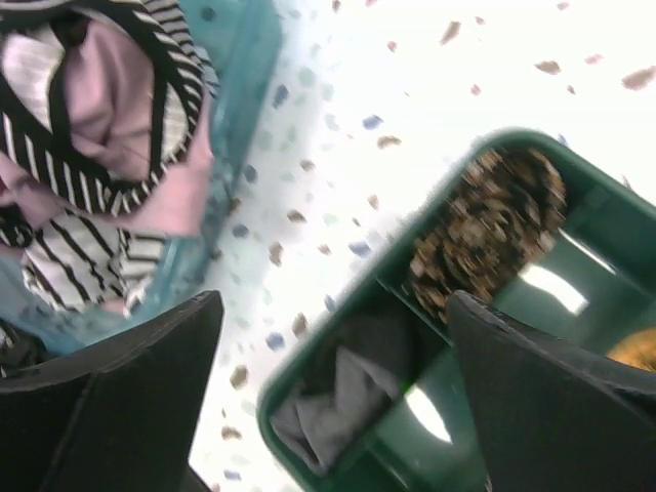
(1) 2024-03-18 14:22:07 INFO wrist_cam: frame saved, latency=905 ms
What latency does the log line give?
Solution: 905 ms
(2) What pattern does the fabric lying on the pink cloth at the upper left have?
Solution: It has black and white stripes.
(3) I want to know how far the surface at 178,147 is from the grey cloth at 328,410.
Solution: 8.0 in.
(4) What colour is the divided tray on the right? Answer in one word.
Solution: Green
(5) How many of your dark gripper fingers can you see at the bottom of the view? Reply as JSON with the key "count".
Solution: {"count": 2}
